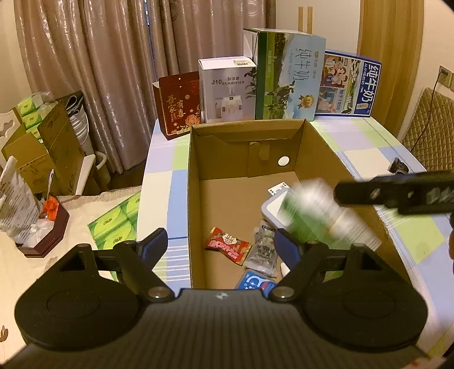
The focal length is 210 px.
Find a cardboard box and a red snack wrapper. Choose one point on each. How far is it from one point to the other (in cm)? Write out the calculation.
Cardboard box: at (234, 168), depth ~ 41.9 cm
Red snack wrapper: at (235, 249), depth ~ 30.4 cm
Offset across the image ~ 12.6 cm
Depth offset = 41.9 - 30.4 = 11.5 cm
Total distance = sqrt(offset across the image**2 + depth offset**2) = sqrt(12.6**2 + 11.5**2) = 17.1 cm
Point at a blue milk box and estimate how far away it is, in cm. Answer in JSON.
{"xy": [349, 83], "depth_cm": 55.9}
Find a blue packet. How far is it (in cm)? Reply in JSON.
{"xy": [251, 280], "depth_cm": 24.8}
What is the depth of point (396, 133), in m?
0.886
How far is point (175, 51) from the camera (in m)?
1.173
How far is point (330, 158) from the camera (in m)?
0.294
